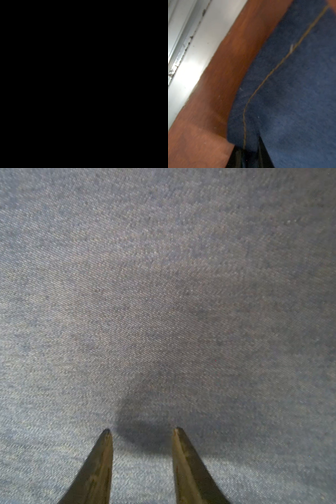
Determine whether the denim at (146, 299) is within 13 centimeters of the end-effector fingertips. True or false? true
